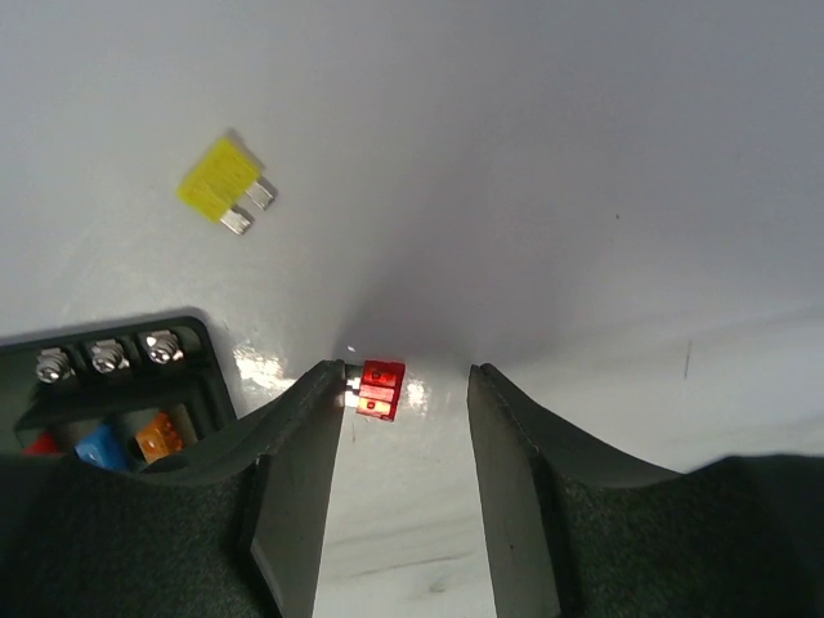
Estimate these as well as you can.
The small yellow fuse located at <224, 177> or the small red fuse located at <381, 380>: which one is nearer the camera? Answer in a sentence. The small yellow fuse is closer to the camera.
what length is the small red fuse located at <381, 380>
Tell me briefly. Estimated 1.7 centimetres.
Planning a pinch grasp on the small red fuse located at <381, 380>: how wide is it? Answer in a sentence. I'd put it at 1.1 centimetres.
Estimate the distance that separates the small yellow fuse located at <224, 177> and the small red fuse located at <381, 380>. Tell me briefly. Looks like 7.0 centimetres.
